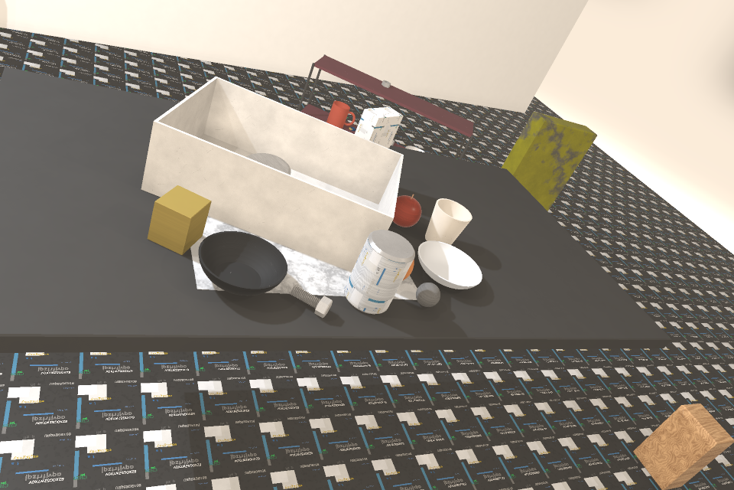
Depth estimate for the block @ (x=178, y=219), please.
Answer:
74.9cm
How far is the can @ (x=378, y=271) from me, looking through this camera?
Answer:
78.2cm
So how far away from us is the bowl @ (x=449, y=265) in this picture?
Answer:
102.6cm
Depth of the point at (x=231, y=353) from the viewer?
Answer:
174.3cm
What is the distance between the camera and the point at (x=66, y=134)?
Answer:
91.1cm
how far away is the point at (x=327, y=33) from the camera in this shot
Answer:
399.1cm
If you measured from the camera, how much farther would the point at (x=79, y=93) be than the point at (x=4, y=224)?
Answer:
33.2cm
